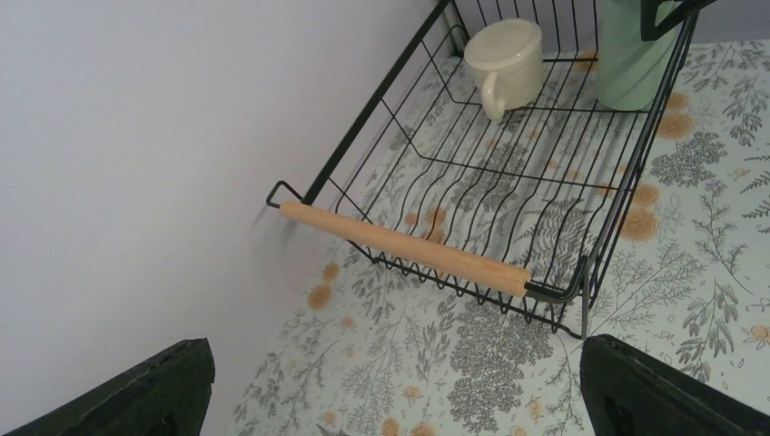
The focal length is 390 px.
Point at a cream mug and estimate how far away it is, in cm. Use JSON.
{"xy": [504, 50], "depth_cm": 51.3}
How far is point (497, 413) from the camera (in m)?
0.389
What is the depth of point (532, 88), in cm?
54.4
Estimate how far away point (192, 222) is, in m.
0.434
